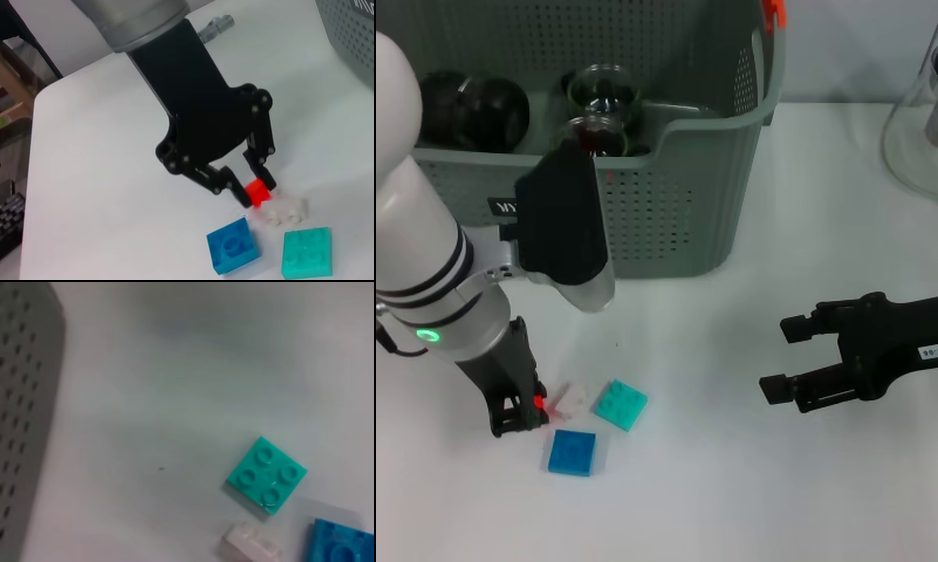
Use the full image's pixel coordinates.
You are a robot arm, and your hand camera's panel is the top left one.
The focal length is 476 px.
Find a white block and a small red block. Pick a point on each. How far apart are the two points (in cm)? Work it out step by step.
White block: pixel (285, 210), depth ≈ 35.3 cm
Small red block: pixel (257, 192), depth ≈ 36.2 cm
Gap in the image plane ≈ 2.3 cm
Depth gap = 36.2 − 35.3 = 0.9 cm
Distance = √(gap in the image plane² + depth gap²) = √(2.3² + 0.9²) = 2.5 cm
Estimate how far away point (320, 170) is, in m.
0.38
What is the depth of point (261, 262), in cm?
33.0
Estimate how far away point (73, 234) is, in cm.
42.8
